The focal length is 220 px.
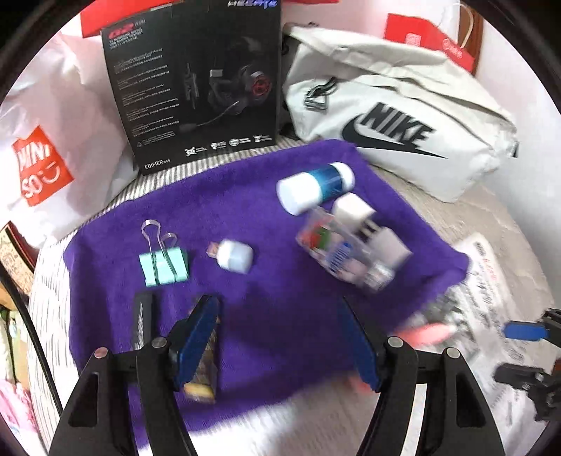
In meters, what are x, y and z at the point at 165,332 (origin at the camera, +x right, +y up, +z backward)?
(-0.088, -0.070, -0.143)

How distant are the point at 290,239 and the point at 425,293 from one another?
0.416ft

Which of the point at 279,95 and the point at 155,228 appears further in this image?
the point at 279,95

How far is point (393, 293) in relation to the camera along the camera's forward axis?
0.167 metres

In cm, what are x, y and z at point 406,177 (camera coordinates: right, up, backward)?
(18.3, 9.4, -25.6)

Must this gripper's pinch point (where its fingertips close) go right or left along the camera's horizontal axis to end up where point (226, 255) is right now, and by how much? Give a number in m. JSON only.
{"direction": "left", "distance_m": 0.039}

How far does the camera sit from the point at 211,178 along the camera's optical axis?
0.679 feet

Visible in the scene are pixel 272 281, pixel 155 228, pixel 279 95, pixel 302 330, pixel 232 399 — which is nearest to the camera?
pixel 232 399

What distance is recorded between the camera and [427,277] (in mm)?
159

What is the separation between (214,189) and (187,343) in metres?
0.173

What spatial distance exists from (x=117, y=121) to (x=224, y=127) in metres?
0.150

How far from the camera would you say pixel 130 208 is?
18.1 cm

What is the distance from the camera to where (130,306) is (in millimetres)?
152

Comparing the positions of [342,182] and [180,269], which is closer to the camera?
[180,269]

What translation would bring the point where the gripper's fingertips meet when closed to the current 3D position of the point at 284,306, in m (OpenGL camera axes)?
(0.006, -0.014, -0.032)

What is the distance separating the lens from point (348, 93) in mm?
221

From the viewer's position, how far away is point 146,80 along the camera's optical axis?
0.158 m

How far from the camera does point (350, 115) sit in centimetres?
23.2

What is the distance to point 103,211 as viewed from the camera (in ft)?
0.734

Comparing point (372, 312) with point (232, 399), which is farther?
point (372, 312)

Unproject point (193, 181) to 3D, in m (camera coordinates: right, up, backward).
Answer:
(-0.085, 0.063, -0.201)

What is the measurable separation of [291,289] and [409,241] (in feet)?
0.422

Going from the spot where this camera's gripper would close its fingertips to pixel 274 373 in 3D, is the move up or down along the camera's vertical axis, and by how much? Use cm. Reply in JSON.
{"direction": "down", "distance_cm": 5.7}

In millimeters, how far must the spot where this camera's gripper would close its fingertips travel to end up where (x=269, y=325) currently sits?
35

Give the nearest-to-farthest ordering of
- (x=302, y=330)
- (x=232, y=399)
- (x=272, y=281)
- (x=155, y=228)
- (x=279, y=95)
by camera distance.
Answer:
(x=232, y=399) → (x=302, y=330) → (x=272, y=281) → (x=155, y=228) → (x=279, y=95)

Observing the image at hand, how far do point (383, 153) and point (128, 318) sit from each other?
34.1 cm

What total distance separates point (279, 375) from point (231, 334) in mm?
47
